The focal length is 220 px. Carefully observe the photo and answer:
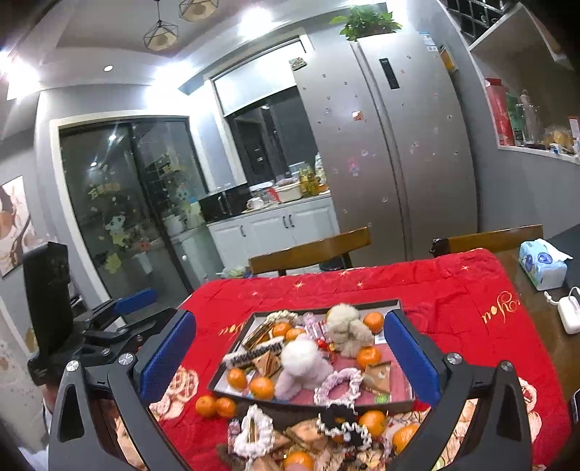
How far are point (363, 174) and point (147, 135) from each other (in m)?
1.97

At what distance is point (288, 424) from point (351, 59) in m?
1.46

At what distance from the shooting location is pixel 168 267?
1.84 meters

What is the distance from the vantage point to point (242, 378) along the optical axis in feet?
1.05

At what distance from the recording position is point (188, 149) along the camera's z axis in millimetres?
2195

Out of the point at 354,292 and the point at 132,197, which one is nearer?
the point at 354,292

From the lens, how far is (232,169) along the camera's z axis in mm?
2253

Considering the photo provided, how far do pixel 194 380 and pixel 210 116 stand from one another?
2.52 meters

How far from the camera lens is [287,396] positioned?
0.28 metres

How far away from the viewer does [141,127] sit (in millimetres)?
1567

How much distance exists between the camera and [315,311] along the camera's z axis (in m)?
0.43

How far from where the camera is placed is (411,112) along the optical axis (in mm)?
899

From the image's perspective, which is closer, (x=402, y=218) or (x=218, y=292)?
(x=218, y=292)

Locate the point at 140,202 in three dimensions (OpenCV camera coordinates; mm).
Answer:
(-1293, -379, 1606)

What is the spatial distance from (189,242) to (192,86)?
185.1 cm

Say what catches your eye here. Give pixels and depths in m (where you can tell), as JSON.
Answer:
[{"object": "white lace scrunchie", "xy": [253, 429]}, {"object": "white charger", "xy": [569, 315]}, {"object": "black scrunchie", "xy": [344, 426], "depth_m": 0.173}, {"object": "tissue pack", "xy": [541, 265]}, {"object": "shallow grey tray", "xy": [393, 304]}]

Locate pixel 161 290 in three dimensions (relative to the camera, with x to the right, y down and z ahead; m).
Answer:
(-1.137, 0.392, 1.726)

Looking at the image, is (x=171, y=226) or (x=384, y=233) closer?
(x=384, y=233)
